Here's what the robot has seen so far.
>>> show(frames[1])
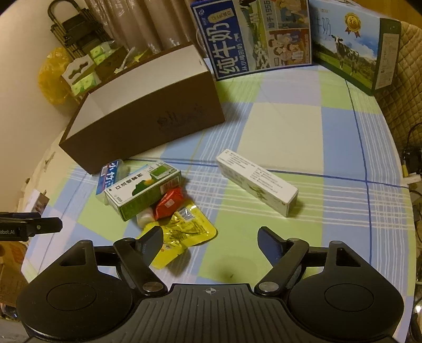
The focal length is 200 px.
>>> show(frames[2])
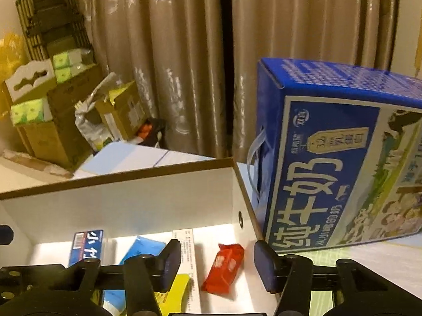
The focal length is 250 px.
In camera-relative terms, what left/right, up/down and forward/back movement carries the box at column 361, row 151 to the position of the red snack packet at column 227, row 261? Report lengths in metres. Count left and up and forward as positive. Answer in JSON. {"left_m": 0.120, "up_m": -0.118, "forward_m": 0.078}
